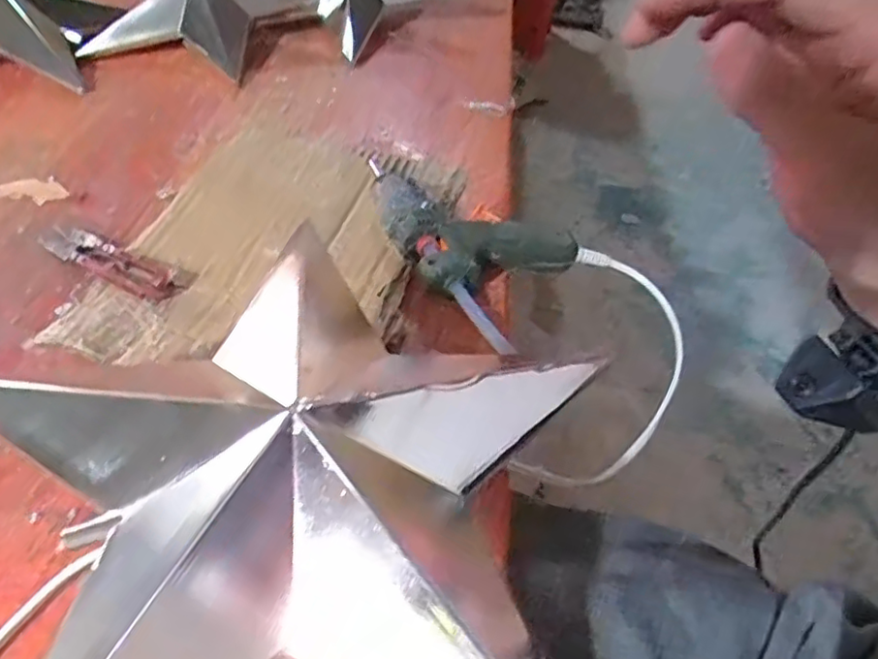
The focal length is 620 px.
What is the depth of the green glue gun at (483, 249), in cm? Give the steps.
Edge pixels: (368, 163), (579, 245)
Actual size ≈ 14.0 cm
Size in pixels = √((579 - 368)² + (245 - 163)²) = 226 px
Depth = focal length × actual size / size in pixels = 620 × 14.0 / 226 = 38.4 cm
